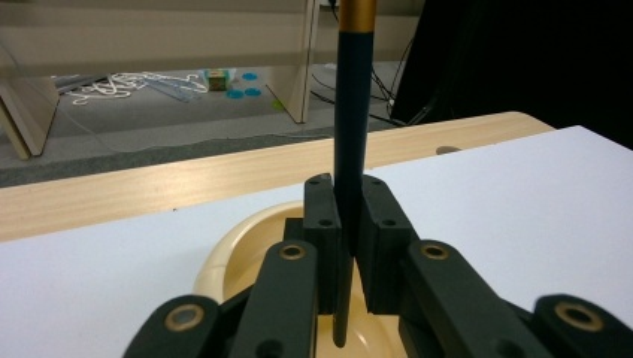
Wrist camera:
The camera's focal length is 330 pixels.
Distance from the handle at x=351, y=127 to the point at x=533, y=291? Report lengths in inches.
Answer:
9.8 in
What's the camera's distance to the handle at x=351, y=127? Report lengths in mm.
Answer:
88 mm
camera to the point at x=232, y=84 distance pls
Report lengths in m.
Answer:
2.046 m
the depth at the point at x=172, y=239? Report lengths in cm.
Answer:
25.0 cm
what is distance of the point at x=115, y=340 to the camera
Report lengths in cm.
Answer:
18.7 cm
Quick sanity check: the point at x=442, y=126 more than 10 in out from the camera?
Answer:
yes
